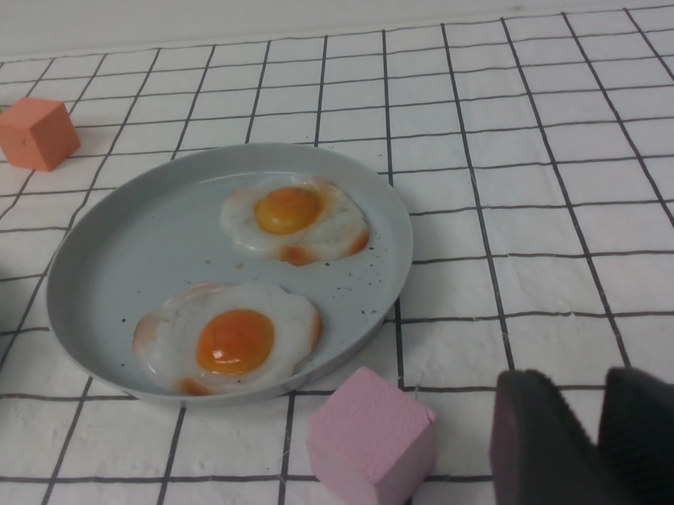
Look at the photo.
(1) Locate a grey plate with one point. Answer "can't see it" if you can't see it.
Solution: (136, 246)
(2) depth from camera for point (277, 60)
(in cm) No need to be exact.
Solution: approx. 52 cm
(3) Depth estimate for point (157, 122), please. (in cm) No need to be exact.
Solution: approx. 47 cm
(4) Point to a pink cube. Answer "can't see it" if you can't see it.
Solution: (371, 435)
